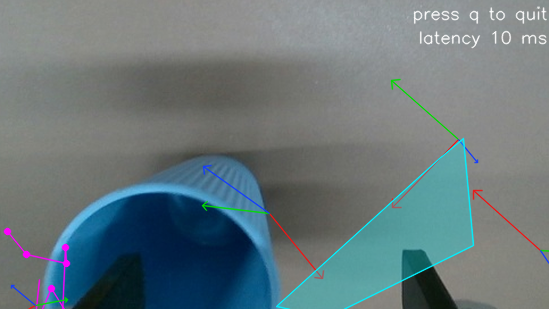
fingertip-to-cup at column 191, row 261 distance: 0.088 metres
